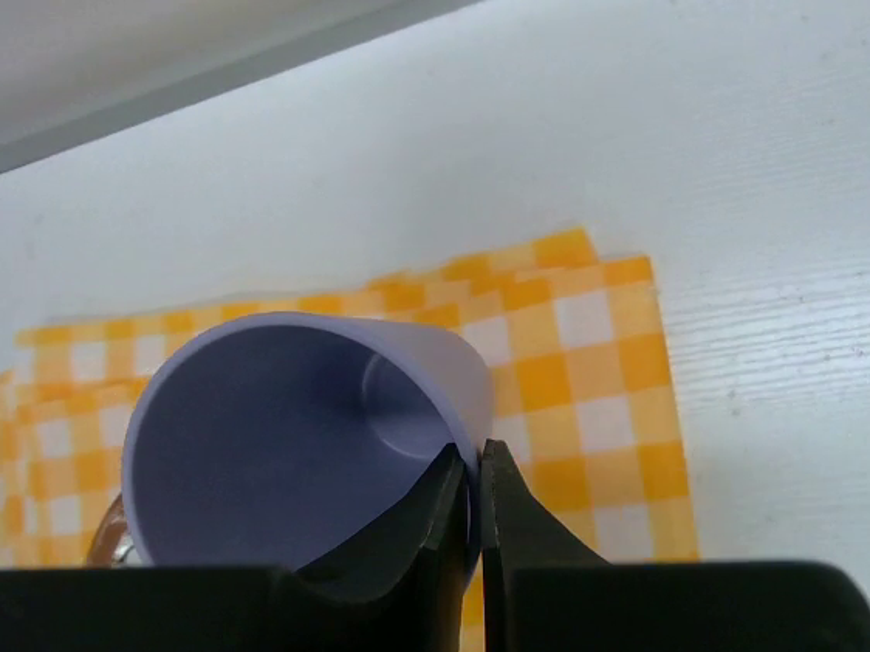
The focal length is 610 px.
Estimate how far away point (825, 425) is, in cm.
27.0
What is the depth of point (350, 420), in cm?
21.4
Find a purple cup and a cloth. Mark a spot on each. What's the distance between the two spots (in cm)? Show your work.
Purple cup: at (284, 426), depth ≈ 18.4 cm
Cloth: at (562, 324), depth ≈ 29.9 cm
Offset across the image ≈ 10.4 cm
Depth offset = 29.9 - 18.4 = 11.5 cm
Total distance = sqrt(offset across the image^2 + depth offset^2) = sqrt(10.4^2 + 11.5^2) = 15.5 cm
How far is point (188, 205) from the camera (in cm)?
39.9
